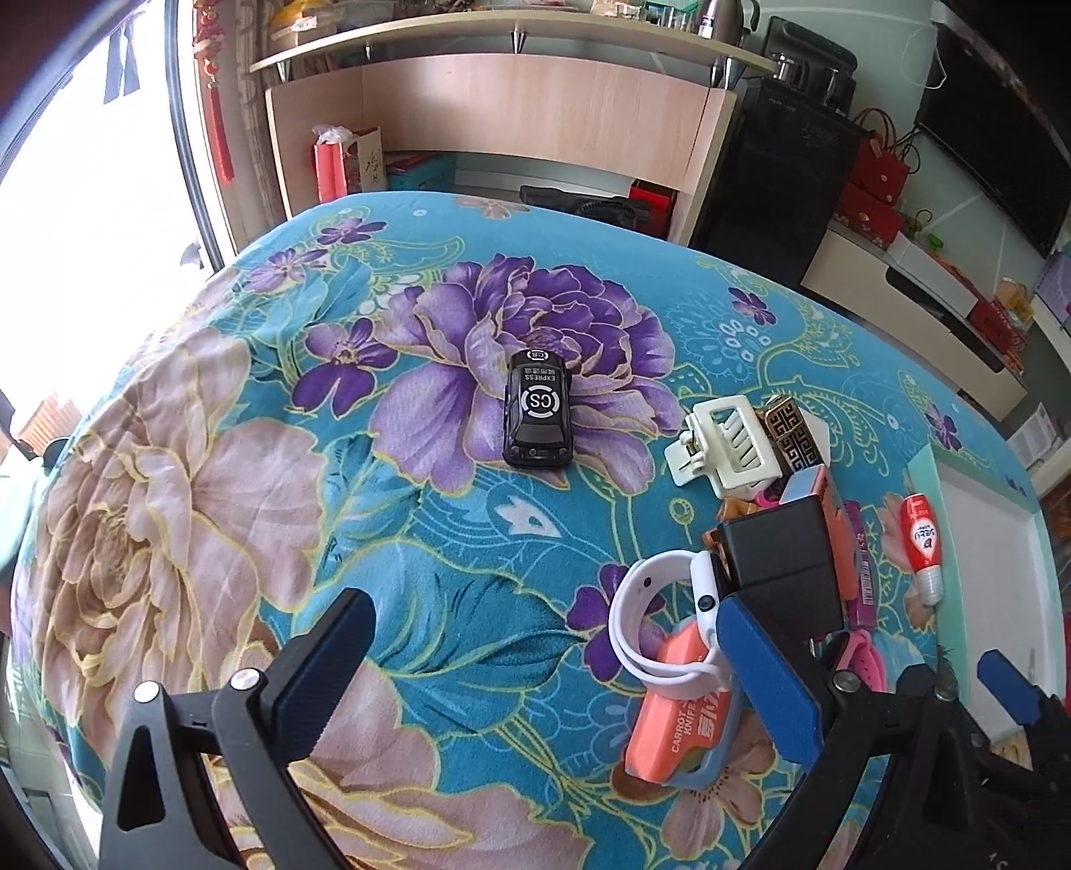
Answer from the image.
Operator: Does the white smartwatch appear somewhere other than left of the photo's centre?
1: no
2: yes
Robot: 2
Operator: After mirroring the image horizontally, which of the two has the smaller x coordinate, the white smartwatch or the black toy car?
1: the white smartwatch
2: the black toy car
Robot: 1
Operator: If you moved straight from the lens to each object at the same pace, which trip, to the black toy car or the white smartwatch, would be quicker?
1: the white smartwatch
2: the black toy car
Robot: 1
Operator: Suppose the image is mirrored top-to-bottom; is the white smartwatch then positioned higher in it than the black toy car?
1: no
2: yes
Robot: 2
